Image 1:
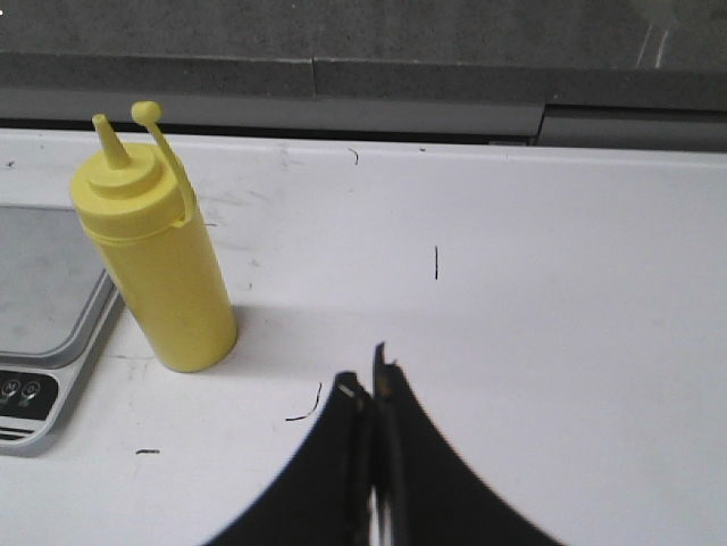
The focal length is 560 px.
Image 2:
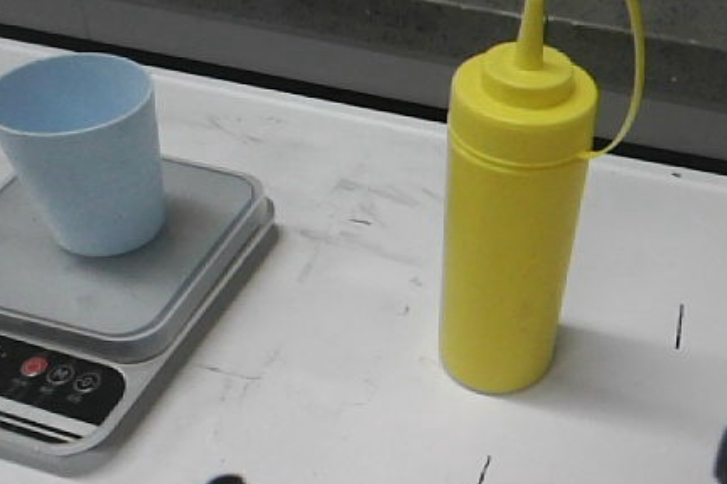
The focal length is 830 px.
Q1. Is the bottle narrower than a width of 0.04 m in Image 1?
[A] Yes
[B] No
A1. [B]

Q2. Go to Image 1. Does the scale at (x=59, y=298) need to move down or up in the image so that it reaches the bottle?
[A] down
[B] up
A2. [B]

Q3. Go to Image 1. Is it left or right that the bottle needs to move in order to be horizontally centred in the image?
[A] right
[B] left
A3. [A]

